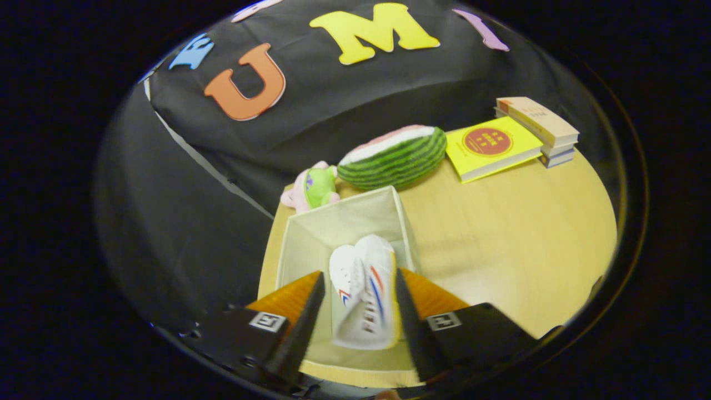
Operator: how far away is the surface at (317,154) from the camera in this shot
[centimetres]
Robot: 66.1 cm
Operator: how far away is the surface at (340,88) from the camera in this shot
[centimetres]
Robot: 47.0 cm
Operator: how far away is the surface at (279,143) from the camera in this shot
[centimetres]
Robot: 61.4 cm
